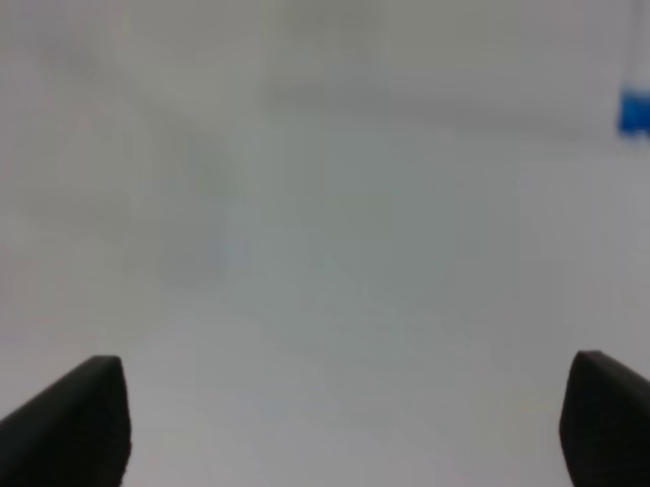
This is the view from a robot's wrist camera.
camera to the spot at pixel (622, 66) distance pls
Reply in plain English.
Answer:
Roughly 227 mm.
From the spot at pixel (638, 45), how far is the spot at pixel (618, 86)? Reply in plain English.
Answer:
Roughly 16 mm in a straight line.
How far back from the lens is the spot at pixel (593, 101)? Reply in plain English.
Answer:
229 mm from the camera.
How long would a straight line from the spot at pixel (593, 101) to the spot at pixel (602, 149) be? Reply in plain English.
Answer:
I get 18 mm.
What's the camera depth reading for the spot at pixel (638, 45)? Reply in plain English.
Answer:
I'd say 226 mm.
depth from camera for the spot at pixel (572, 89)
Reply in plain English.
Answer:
229 mm from the camera.
